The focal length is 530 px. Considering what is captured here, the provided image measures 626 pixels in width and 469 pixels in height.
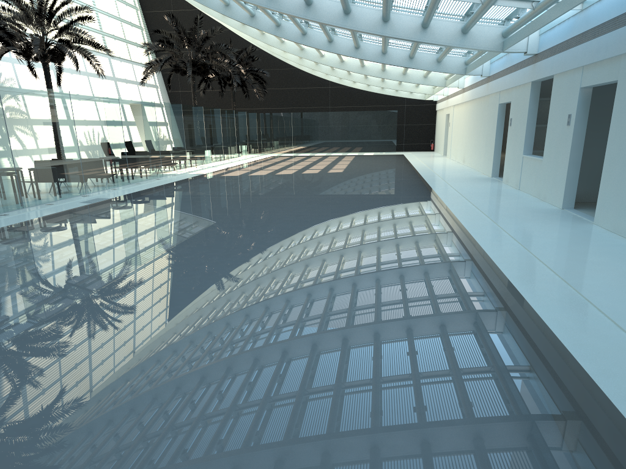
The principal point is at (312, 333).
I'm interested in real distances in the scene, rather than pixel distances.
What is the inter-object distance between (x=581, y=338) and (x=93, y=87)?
1183 inches

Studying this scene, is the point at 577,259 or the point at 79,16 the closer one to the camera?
the point at 577,259

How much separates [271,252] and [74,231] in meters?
4.27

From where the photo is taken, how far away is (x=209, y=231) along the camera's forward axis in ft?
30.8

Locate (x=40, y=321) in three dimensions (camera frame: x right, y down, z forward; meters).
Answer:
(-2.59, -0.11, 5.05)

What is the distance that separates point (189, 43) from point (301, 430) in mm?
27061

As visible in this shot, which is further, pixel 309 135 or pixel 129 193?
pixel 309 135

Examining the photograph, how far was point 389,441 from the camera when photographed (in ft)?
9.90

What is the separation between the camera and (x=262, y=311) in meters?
5.21

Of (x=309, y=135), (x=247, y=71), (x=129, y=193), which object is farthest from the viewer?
(x=309, y=135)

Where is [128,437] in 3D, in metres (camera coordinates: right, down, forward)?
(-1.08, 0.61, 3.11)

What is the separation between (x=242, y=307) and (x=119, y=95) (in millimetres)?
30335

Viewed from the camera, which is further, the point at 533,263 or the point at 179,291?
the point at 533,263

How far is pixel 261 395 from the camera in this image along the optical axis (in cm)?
357

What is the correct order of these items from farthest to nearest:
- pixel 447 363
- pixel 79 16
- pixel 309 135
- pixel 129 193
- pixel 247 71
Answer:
pixel 309 135 > pixel 247 71 > pixel 79 16 > pixel 129 193 > pixel 447 363

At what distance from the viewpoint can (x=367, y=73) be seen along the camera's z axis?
24301 mm

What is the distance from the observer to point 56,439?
10.2 feet

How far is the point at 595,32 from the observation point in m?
9.37

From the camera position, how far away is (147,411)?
11.1ft

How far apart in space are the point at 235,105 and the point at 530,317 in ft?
121

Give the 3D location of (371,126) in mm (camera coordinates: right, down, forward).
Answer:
(3945, -13847, 35639)

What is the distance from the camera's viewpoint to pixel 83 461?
2.89 metres

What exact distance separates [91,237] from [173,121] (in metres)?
13.9
